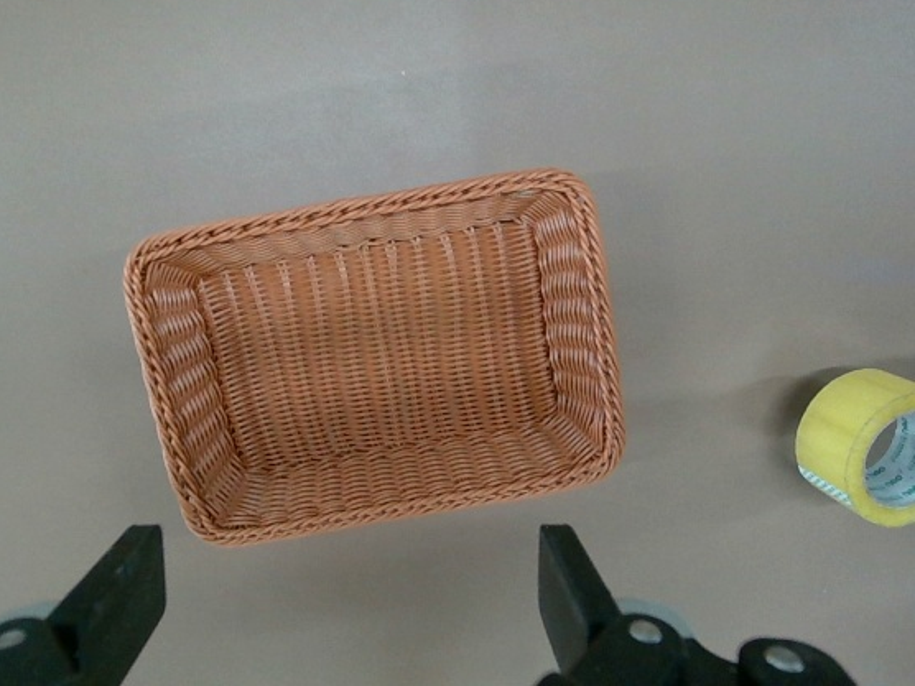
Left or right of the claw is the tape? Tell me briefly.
Confirmed: right.
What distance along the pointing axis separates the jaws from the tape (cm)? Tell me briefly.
Something like 28.2 centimeters.
